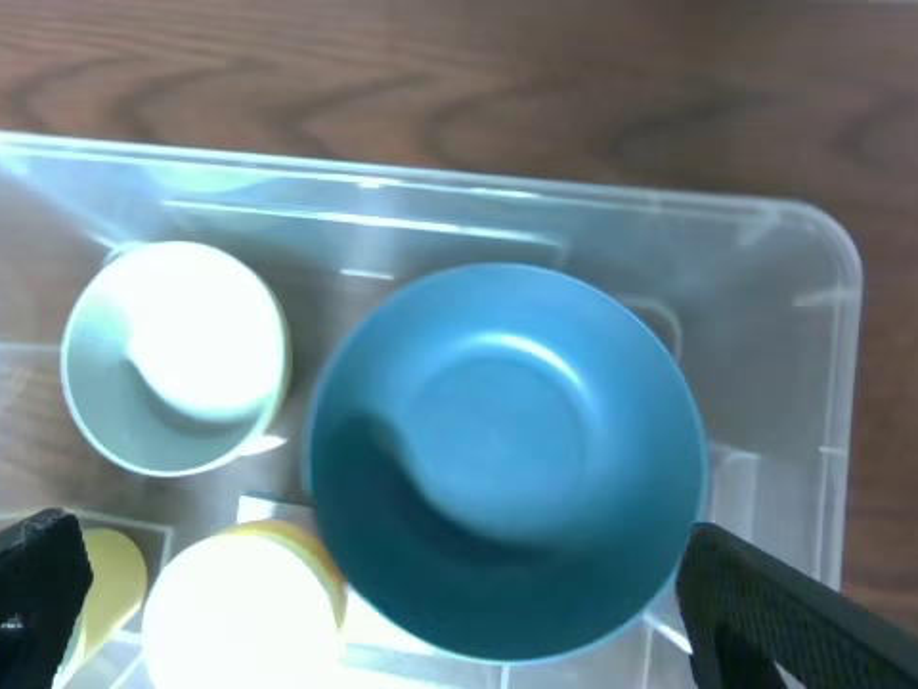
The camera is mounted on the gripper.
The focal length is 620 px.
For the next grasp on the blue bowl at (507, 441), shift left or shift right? right
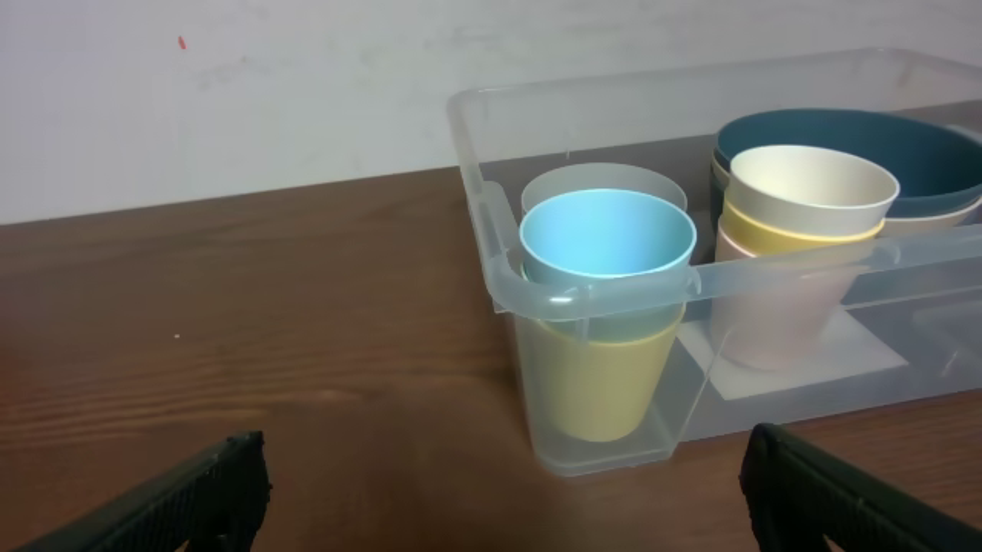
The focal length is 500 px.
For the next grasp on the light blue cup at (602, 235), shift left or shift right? right
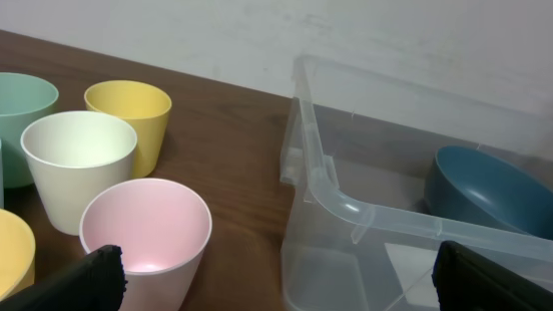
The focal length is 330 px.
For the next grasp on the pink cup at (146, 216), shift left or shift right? left
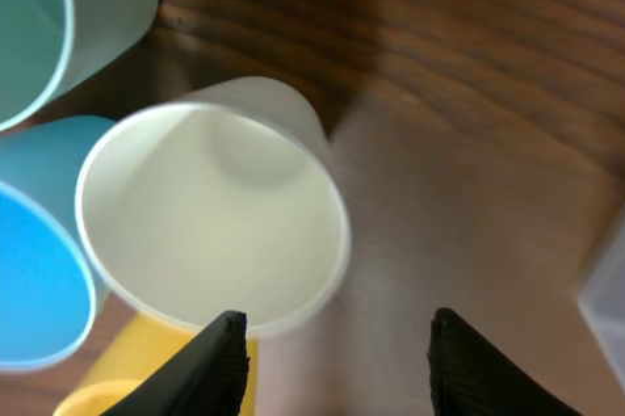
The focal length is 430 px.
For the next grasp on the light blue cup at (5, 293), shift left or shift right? left
